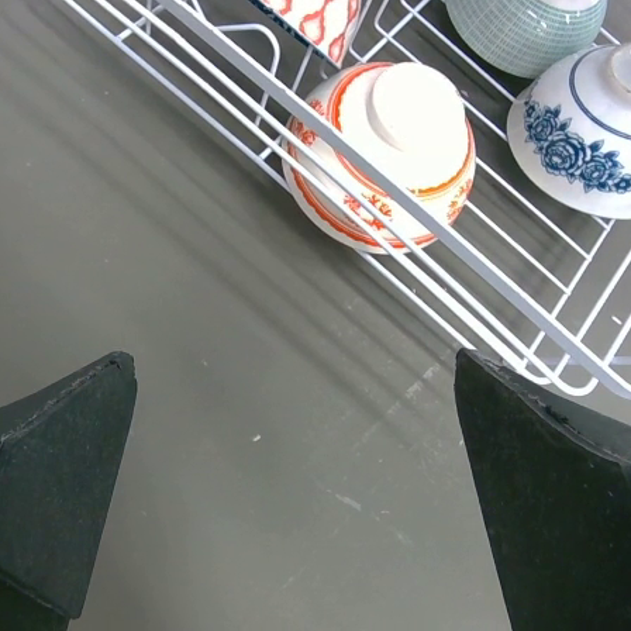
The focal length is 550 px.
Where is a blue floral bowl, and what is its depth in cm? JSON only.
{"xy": [611, 131], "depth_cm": 30.2}
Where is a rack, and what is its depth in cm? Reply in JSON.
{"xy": [540, 261], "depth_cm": 36.1}
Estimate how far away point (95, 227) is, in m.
0.31
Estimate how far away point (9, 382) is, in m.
0.28
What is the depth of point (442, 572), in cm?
29.7
